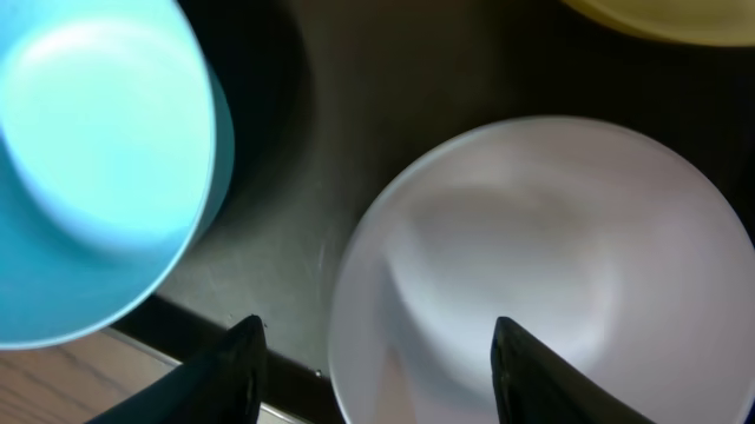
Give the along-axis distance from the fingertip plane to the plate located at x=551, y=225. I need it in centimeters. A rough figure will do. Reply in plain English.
Along the tool axis, the plate located at x=551, y=225 sits beyond the tool tip by 6 cm.
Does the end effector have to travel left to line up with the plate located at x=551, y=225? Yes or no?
no
